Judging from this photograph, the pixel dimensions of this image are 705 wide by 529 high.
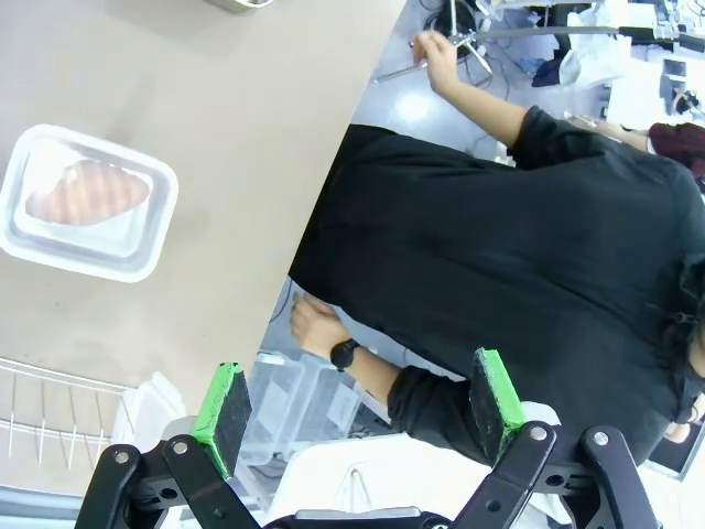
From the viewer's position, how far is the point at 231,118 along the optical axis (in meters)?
0.467

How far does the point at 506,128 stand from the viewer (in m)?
0.568

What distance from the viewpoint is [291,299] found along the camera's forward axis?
1707mm

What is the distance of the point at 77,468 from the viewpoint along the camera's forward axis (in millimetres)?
428

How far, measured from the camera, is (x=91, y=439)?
0.438 m

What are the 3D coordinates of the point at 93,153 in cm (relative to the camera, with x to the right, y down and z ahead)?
(-27.1, -12.3, 34.5)

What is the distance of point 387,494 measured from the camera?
95.1 centimetres

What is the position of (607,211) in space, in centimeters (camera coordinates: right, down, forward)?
(28.7, -6.8, 38.4)

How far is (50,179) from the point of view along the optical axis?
323 millimetres

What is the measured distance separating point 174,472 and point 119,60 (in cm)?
45.3

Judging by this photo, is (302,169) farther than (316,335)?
No

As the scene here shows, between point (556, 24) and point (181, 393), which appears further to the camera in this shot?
point (556, 24)

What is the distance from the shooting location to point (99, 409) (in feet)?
1.446

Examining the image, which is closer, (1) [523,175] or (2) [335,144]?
(1) [523,175]

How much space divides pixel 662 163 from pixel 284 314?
59.69 inches

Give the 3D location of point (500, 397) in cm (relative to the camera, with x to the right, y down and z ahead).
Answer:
(4.2, 3.5, 10.4)

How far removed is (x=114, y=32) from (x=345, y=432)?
1.967 meters

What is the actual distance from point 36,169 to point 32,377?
0.827 feet

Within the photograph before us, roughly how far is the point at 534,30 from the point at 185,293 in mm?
1833

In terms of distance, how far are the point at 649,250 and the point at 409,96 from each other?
63.19 inches

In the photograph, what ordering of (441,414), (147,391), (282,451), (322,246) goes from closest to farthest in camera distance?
(147,391), (441,414), (322,246), (282,451)

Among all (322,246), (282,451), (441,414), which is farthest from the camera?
(282,451)

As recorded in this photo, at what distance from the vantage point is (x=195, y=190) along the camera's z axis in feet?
1.522
